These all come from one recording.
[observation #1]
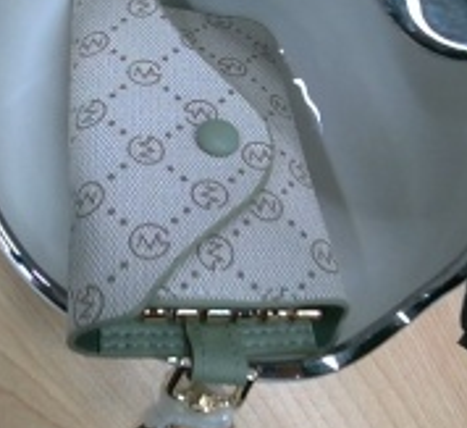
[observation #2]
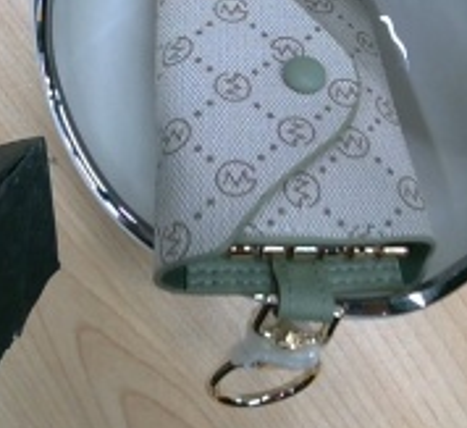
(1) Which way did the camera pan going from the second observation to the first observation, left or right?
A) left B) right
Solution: B
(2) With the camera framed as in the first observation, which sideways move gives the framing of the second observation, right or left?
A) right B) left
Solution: B
